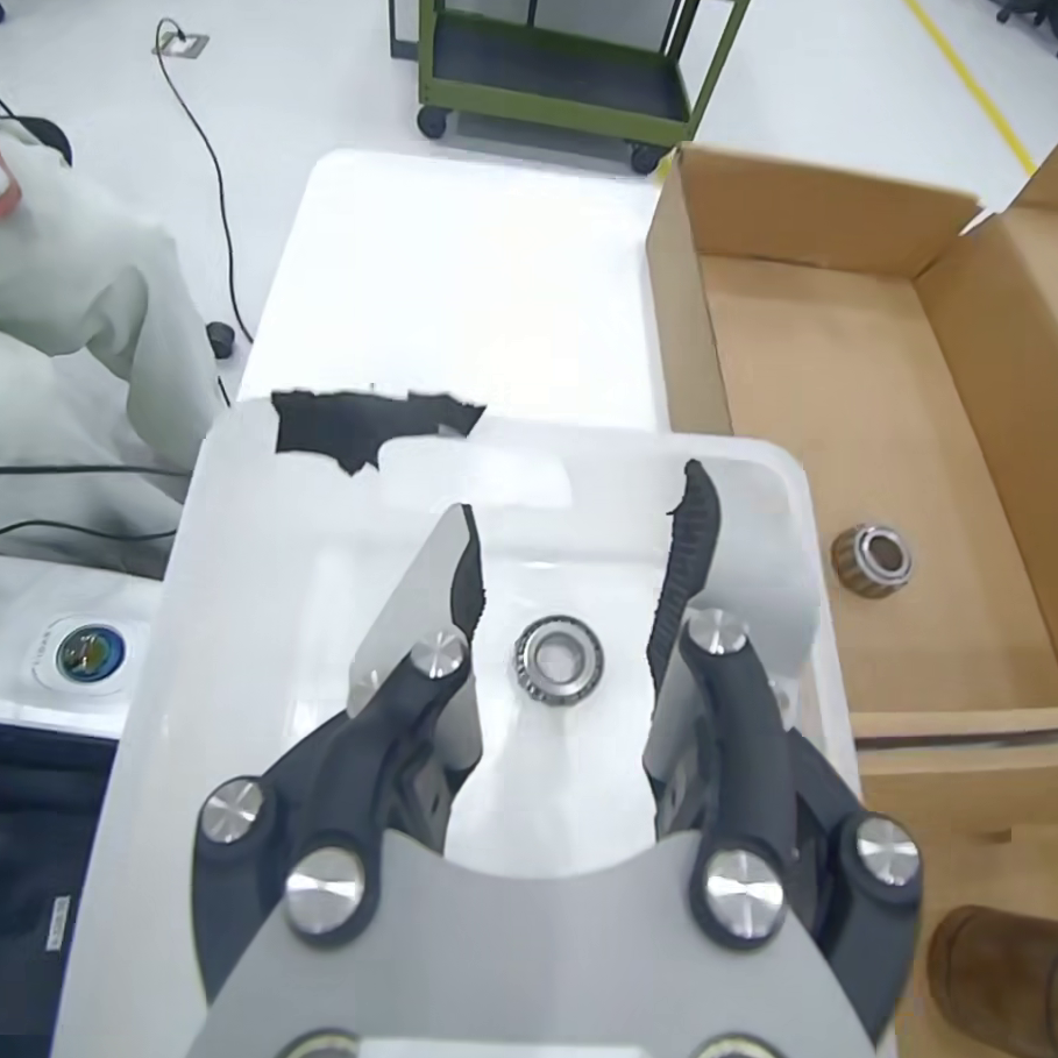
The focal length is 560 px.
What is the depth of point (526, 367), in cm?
31.5
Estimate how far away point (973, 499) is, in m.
0.308
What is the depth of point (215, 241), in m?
1.064
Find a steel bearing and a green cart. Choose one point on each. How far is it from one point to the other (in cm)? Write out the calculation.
Steel bearing: at (558, 657), depth ≈ 23.9 cm
Green cart: at (567, 92), depth ≈ 121.7 cm
Gap in the image plane ≈ 98.5 cm
Depth gap = 121.7 - 23.9 = 97.8 cm
Total distance = √(gap in the image plane² + depth gap²) = √(98.5² + 97.8²) = 138.8 cm
